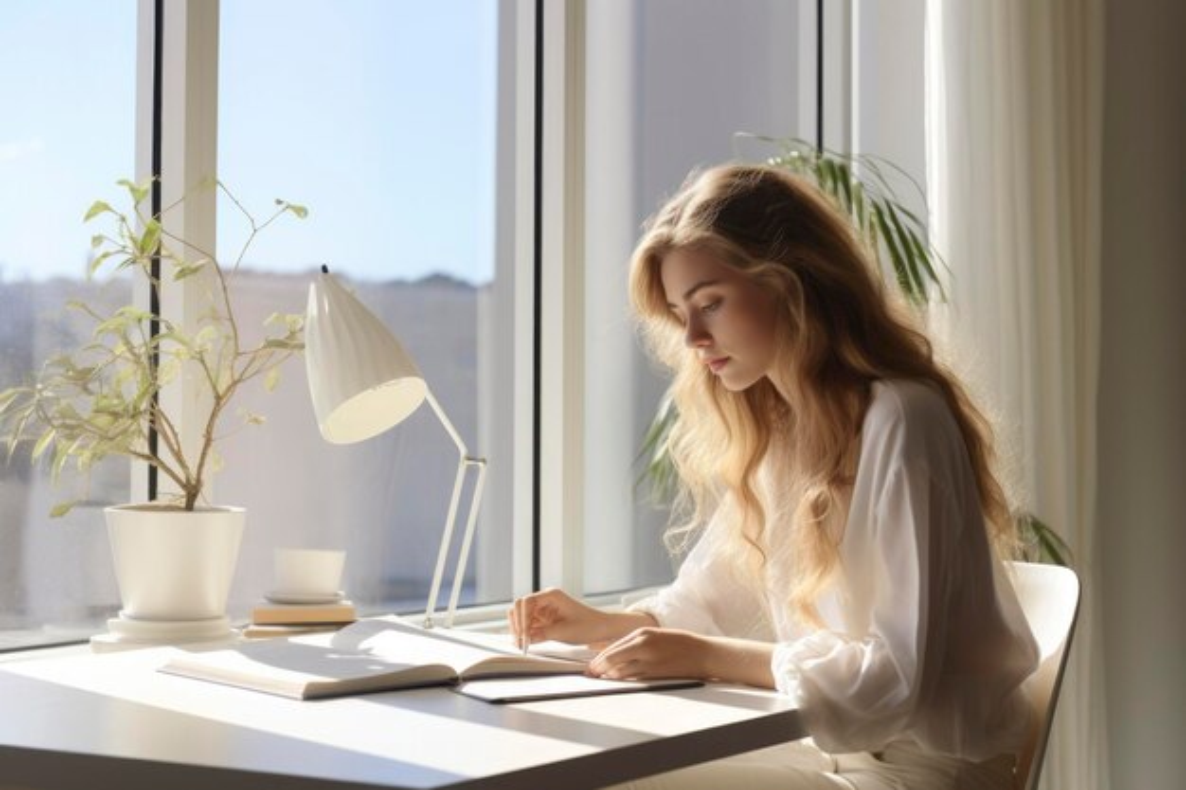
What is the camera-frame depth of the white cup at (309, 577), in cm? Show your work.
Edge pixels: (274, 570), (344, 570)
Physical size across the line of sight ≈ 9.0 cm
Size in the image = 344 − 274 = 70 px
Focal length ≈ 1530 px
Distance from the camera = focal length × physical size / size in the image = 1530 × 9.0 / 70 = 196.7 cm
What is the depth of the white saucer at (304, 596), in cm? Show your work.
Edge pixels: (264, 597), (345, 597)
Physical size across the line of sight ≈ 10.3 cm
Size in the image = 345 − 264 = 81 px
Distance from the camera = focal length × physical size / size in the image = 1530 × 10.3 / 81 = 194.6 cm
